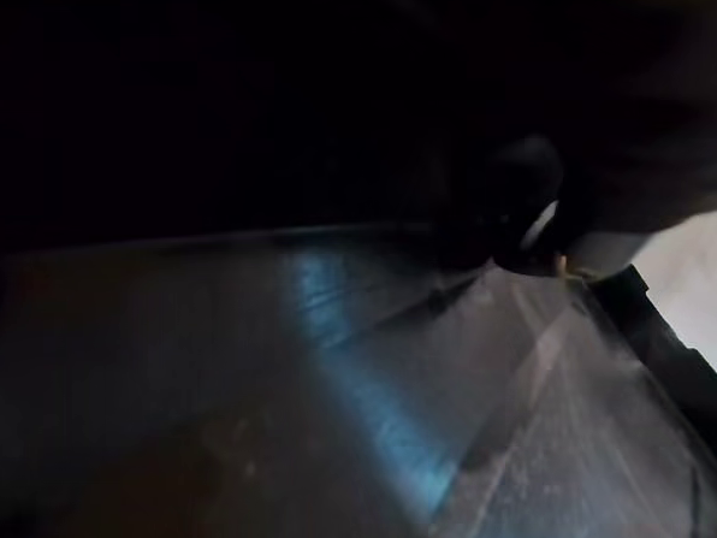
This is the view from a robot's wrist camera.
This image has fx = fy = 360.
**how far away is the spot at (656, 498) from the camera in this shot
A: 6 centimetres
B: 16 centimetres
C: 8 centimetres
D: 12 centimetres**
D: 12 centimetres

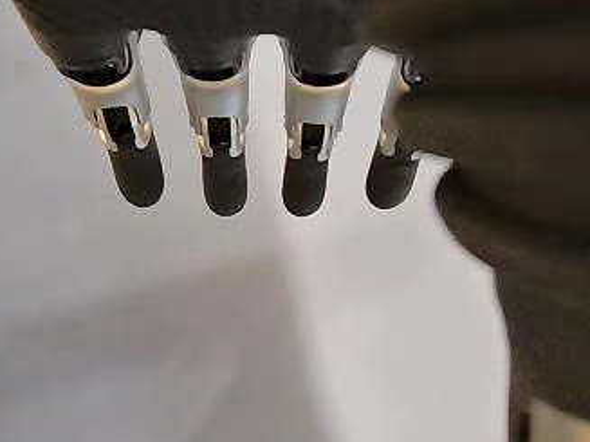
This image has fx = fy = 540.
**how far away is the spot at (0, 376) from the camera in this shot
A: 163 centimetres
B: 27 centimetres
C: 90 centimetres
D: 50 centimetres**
D: 50 centimetres

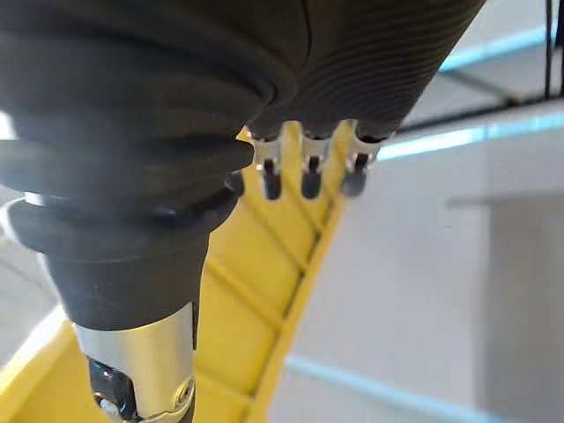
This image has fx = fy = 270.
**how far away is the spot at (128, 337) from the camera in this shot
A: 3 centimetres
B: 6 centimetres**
B: 6 centimetres

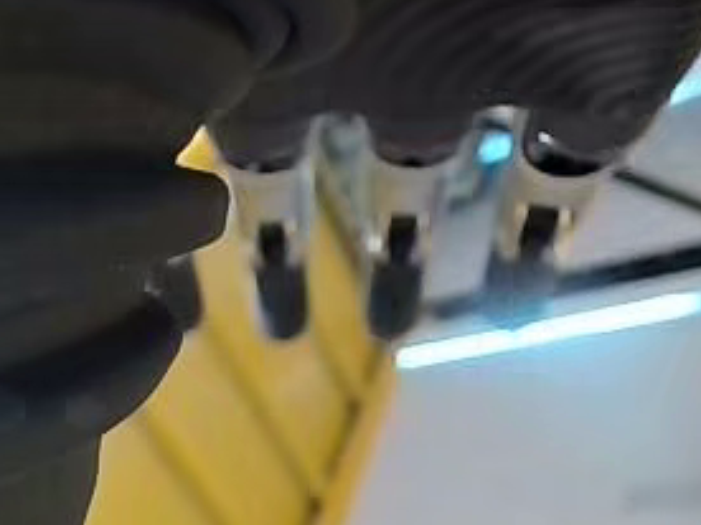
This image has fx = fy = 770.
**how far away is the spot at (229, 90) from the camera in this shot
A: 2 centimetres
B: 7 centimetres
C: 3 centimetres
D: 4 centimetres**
B: 7 centimetres

